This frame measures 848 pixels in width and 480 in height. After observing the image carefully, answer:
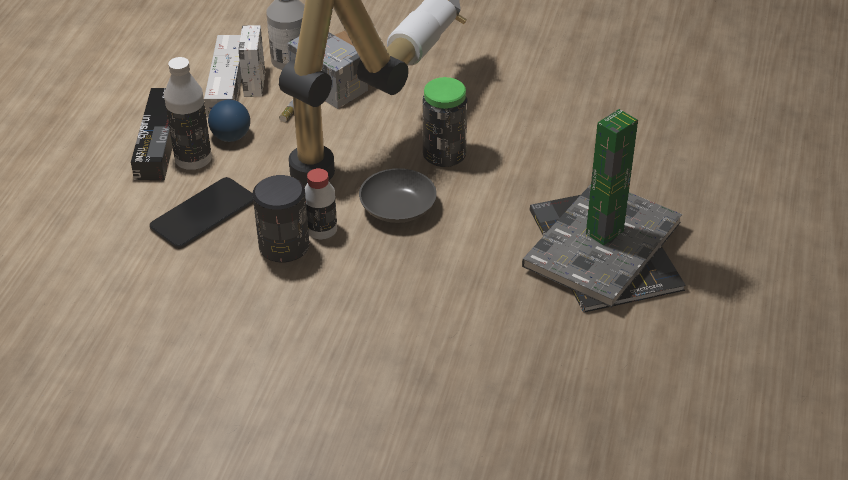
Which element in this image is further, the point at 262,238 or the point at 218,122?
the point at 218,122

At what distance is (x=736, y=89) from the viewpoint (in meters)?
2.268

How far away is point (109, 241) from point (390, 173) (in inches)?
16.97

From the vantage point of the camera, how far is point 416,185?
2.072 meters

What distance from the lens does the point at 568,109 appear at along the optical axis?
223.0 centimetres

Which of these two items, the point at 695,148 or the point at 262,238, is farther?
the point at 695,148

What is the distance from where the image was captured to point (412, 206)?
6.723 ft

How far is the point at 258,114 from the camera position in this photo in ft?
7.293

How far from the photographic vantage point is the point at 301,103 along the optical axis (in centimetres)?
199.6

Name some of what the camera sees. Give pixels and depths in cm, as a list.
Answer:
- ball (229, 120): 212.4 cm
- can (281, 218): 190.4 cm

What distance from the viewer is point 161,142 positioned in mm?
2110

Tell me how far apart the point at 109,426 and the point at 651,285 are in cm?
76.4

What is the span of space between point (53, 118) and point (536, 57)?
2.672 ft

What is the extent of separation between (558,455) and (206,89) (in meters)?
0.888

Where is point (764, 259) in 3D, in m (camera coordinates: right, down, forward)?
(0.493, 0.028, 1.968)

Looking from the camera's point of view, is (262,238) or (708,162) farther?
(708,162)

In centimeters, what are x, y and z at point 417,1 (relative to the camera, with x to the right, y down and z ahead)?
(-1.2, -43.2, 246.6)

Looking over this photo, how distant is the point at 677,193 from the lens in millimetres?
2075
